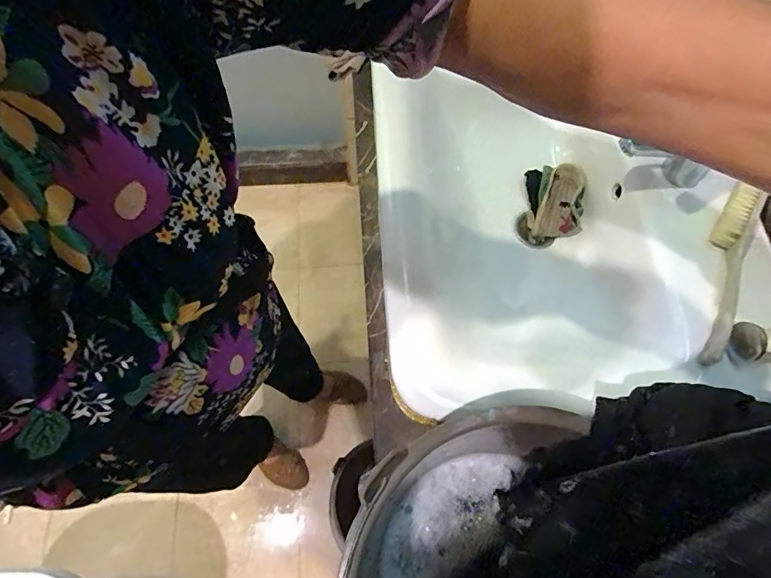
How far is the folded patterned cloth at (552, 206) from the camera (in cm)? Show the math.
Edge pixels: (560, 163), (560, 238)
Actual span ≈ 11.0 cm
Span in pixels = 238 - 163 = 75 px
Focal length ≈ 430 px
Depth = focal length · actual span / span in pixels = 430 · 11.0 / 75 = 63.1 cm
